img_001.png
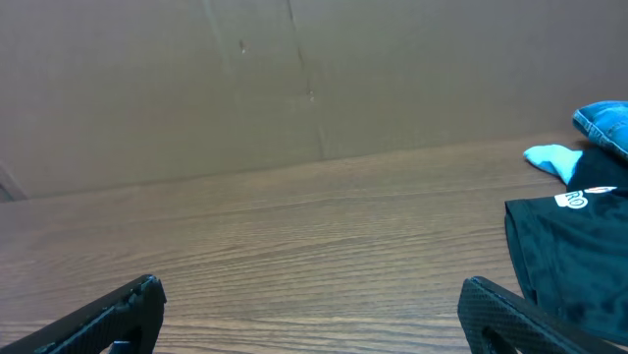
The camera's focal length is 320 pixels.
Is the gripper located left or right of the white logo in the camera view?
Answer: Left.
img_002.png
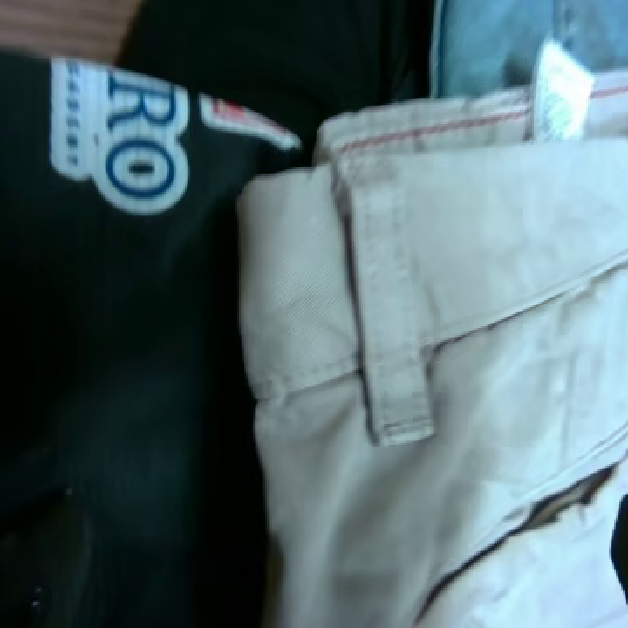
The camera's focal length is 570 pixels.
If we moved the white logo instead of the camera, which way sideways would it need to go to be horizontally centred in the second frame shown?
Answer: Right.
